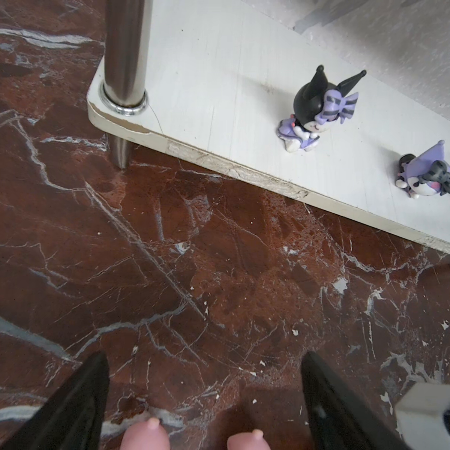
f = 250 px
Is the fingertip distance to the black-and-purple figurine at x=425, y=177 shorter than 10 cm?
No
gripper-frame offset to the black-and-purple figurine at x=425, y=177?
19.1 cm to the right, 2.3 cm up, 14.9 cm forward
